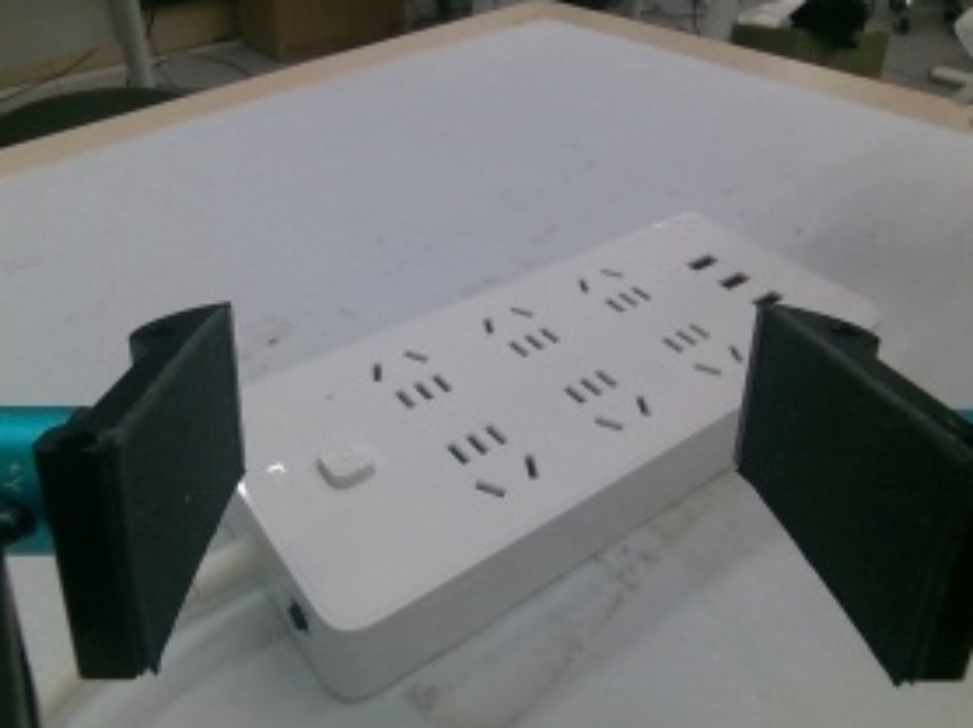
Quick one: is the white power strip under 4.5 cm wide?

No

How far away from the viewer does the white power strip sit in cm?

20.5 cm

